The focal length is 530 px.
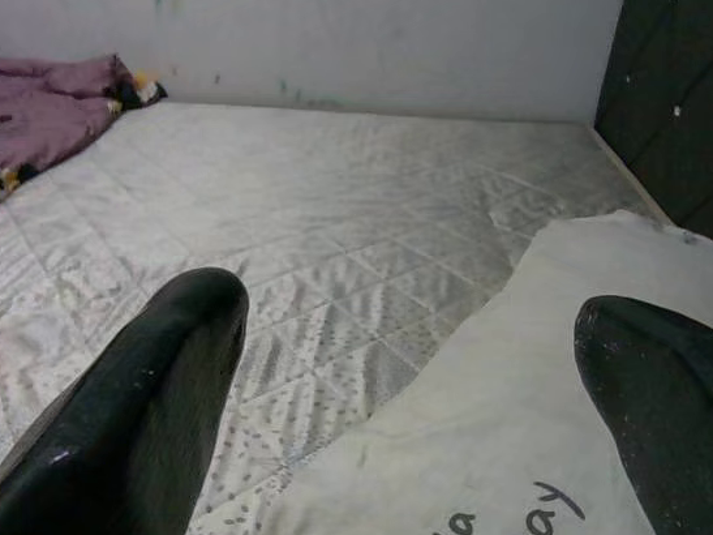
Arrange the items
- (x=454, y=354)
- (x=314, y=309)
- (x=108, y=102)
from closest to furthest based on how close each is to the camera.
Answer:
1. (x=454, y=354)
2. (x=314, y=309)
3. (x=108, y=102)

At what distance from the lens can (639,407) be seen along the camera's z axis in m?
0.079

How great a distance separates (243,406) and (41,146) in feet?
2.882

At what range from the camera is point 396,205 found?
3.282 feet

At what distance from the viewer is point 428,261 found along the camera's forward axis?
0.841m

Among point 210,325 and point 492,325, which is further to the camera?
point 492,325

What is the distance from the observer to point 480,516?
1.072 ft

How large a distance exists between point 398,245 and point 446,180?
11.50 inches

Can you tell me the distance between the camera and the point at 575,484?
327 mm

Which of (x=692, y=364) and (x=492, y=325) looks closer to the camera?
(x=692, y=364)

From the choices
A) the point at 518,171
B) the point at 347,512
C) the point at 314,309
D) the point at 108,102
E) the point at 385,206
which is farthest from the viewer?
the point at 108,102

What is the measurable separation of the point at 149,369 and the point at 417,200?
0.977 meters

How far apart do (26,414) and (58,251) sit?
354 millimetres

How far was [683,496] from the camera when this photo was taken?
0.223 ft

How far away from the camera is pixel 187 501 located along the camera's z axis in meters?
0.081

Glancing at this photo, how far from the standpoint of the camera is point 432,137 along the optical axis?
1313mm

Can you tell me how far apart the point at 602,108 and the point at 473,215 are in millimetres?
613

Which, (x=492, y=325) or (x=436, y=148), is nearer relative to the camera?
(x=492, y=325)

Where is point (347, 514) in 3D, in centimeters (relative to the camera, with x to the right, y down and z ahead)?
(-0.6, 16.8, 35.9)

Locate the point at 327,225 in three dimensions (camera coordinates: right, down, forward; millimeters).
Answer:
(-50, -73, 936)

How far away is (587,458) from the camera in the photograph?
0.339 metres

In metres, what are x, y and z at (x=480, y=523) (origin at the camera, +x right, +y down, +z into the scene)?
(0.077, 0.159, 0.324)

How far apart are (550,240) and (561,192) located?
1.387 feet
